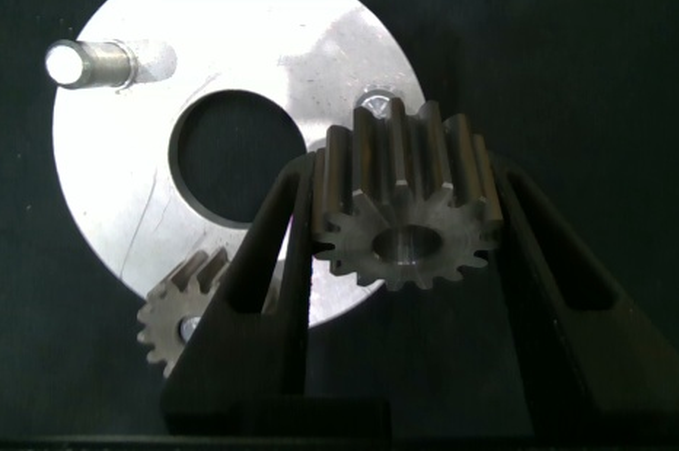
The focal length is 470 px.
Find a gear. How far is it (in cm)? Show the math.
Pixel: (408, 217)
Edge pixels: (315, 194), (496, 194)
Span in pixels = 496 - 315 = 181 px
Physical span ≈ 3.7 cm
Depth = focal length × physical span / span in pixels = 470 × 3.7 / 181 = 9.6 cm
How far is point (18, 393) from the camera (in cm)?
20.9
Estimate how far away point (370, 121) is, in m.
0.108
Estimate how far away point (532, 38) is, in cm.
15.8
